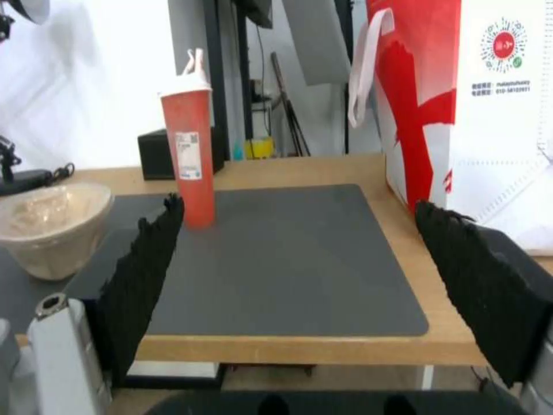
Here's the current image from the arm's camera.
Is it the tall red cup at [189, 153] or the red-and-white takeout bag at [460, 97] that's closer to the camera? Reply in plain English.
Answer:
The red-and-white takeout bag is nearer the lens.
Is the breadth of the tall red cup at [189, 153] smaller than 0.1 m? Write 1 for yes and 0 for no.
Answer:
1
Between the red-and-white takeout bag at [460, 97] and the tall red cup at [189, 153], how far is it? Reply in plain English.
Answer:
0.388 m
